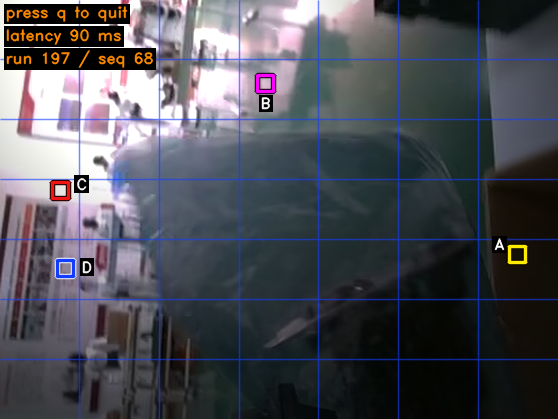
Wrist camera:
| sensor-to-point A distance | 0.4 m |
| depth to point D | 7.6 m |
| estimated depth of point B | 4.6 m |
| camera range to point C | 7.7 m |
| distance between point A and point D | 7.9 m |
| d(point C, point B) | 4.4 m |
